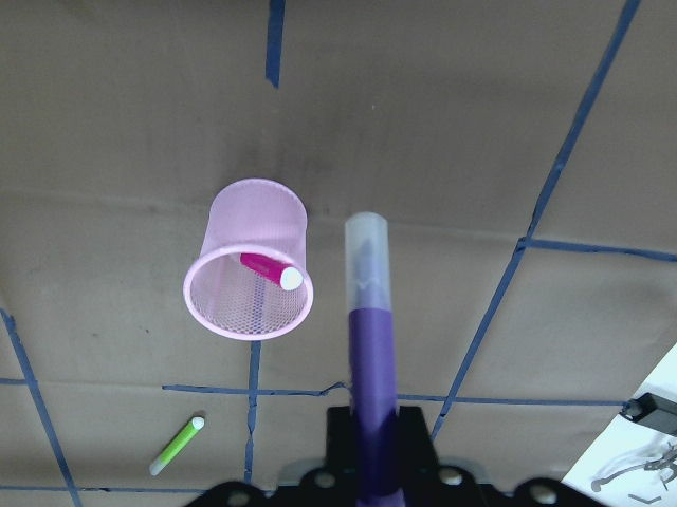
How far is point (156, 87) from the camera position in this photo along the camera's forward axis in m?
0.346

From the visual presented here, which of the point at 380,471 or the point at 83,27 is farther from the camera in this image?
the point at 83,27

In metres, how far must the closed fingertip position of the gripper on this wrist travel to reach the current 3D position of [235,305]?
0.247

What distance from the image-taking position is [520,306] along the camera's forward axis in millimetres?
506

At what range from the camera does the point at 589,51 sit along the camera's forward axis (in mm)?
349

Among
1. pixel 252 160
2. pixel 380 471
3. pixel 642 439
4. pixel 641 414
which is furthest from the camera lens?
pixel 642 439

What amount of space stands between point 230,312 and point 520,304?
11.76 inches

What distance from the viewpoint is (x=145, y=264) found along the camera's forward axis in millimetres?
442

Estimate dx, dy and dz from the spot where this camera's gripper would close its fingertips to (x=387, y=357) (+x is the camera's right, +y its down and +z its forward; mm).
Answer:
(3, -23, 5)

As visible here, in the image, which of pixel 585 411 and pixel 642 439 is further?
pixel 642 439

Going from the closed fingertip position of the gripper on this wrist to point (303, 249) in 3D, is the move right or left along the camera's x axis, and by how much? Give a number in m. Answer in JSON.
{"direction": "left", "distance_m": 0.041}

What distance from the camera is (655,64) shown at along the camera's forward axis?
358 millimetres

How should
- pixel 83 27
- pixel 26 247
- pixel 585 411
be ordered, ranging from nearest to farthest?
pixel 83 27
pixel 26 247
pixel 585 411

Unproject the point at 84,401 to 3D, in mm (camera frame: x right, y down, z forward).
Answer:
(-296, 170, 558)

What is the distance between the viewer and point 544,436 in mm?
664

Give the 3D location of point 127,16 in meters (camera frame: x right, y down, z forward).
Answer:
(-0.140, -0.154, 0.317)

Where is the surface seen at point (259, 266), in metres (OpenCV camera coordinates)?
(-0.060, 0.010, 0.354)

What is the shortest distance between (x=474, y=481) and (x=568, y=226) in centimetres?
38.4

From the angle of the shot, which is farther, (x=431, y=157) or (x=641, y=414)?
(x=641, y=414)

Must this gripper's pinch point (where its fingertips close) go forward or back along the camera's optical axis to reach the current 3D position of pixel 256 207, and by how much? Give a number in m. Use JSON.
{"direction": "forward", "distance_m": 0.199}

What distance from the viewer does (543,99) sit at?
1.212 ft

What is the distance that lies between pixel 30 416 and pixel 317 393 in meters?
0.338

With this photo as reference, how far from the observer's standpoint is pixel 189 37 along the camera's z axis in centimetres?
32.7

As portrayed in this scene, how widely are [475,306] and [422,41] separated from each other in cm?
27.2

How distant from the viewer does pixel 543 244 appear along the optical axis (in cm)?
45.6

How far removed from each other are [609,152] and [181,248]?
37.2 centimetres

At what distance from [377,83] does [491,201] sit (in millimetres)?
147
